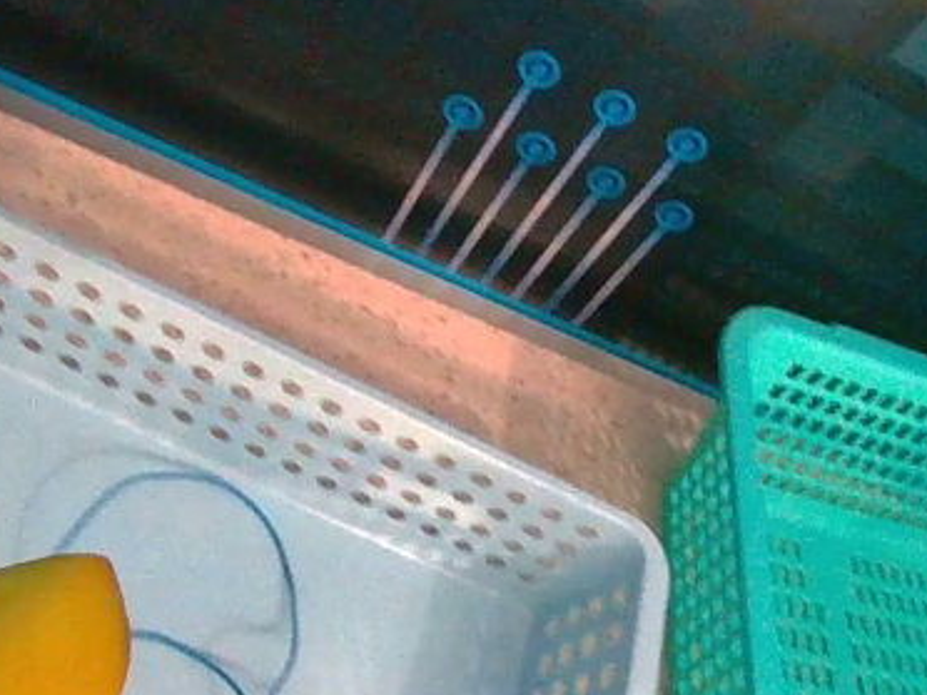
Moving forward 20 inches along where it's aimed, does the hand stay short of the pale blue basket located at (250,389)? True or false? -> false
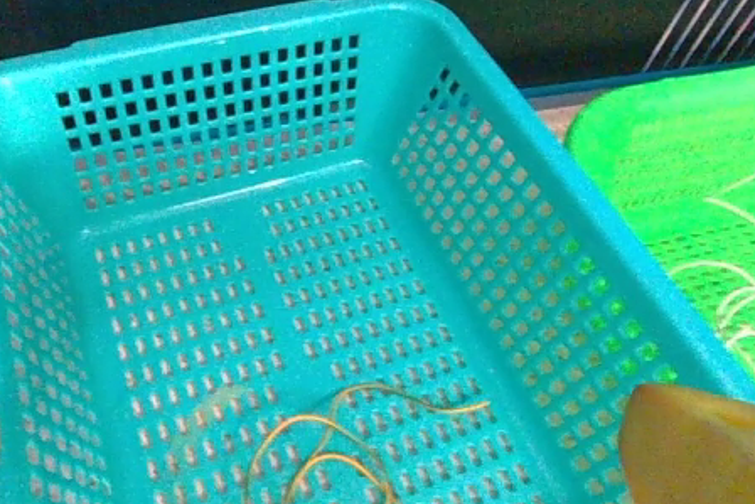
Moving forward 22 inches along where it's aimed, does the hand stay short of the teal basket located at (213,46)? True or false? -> false
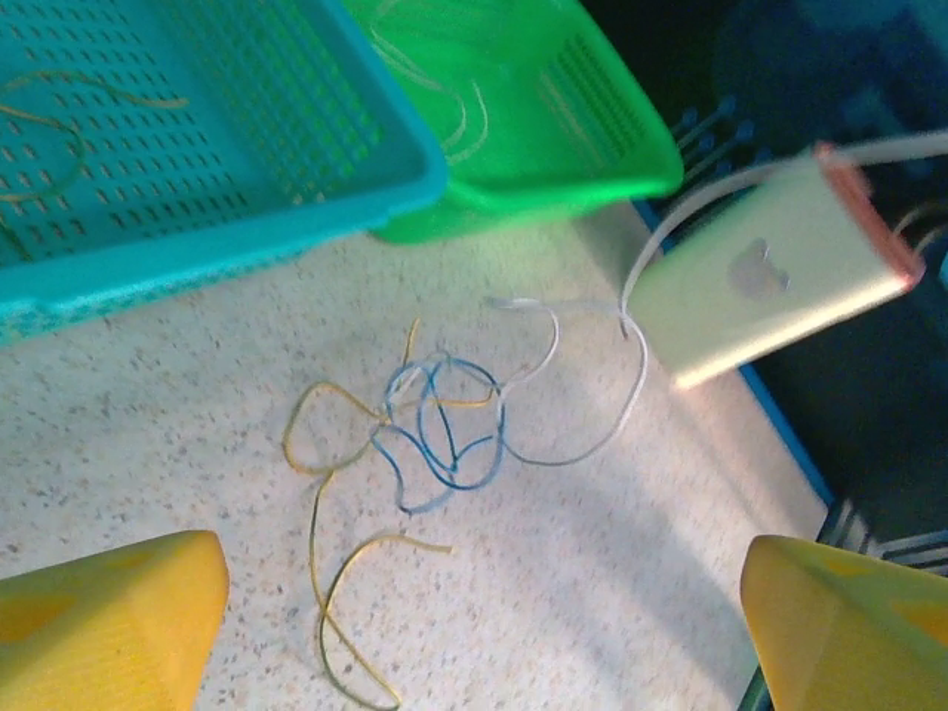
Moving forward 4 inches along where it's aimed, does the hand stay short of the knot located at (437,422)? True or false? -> true
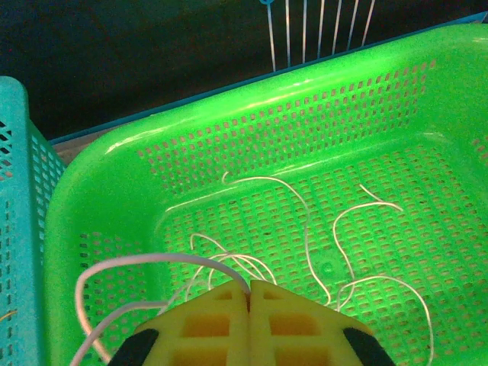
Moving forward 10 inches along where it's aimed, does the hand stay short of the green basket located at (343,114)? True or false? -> false
